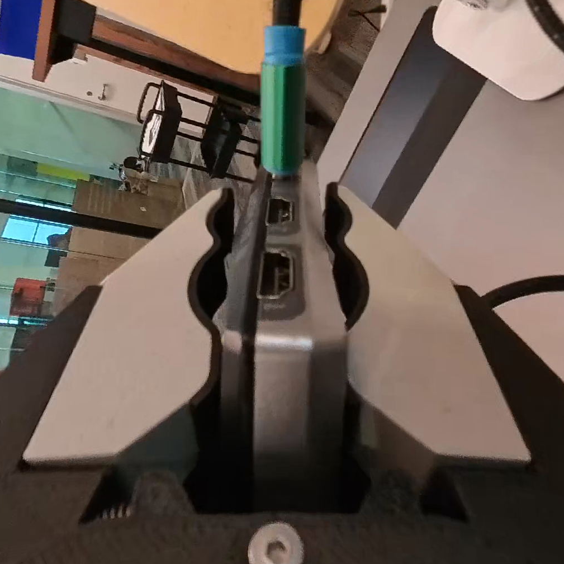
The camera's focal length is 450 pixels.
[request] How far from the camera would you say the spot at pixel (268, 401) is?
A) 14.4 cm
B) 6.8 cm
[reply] B
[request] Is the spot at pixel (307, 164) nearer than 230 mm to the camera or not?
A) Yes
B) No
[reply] A
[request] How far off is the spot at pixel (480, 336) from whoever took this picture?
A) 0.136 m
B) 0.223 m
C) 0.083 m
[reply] C
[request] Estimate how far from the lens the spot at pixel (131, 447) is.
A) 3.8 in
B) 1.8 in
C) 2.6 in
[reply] C
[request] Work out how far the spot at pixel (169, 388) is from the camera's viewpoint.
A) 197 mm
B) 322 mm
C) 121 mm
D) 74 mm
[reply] D
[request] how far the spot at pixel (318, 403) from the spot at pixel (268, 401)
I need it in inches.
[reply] 0.3 in
